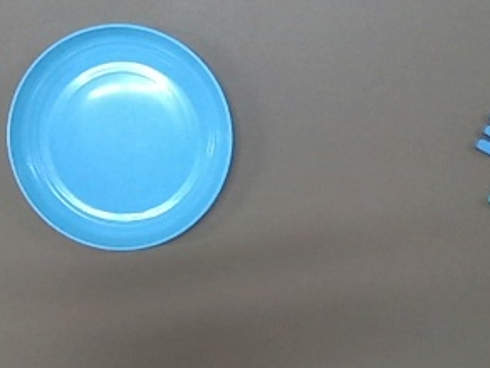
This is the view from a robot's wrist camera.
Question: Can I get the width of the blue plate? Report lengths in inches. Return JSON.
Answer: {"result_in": 7.8}

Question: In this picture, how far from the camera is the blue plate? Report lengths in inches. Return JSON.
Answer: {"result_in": 23.1}

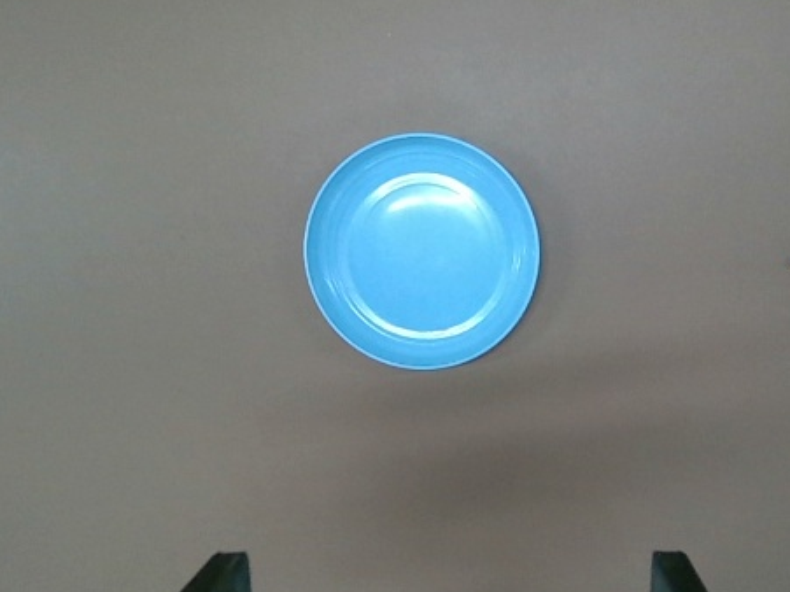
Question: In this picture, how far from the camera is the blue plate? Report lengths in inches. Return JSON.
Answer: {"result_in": 23.1}

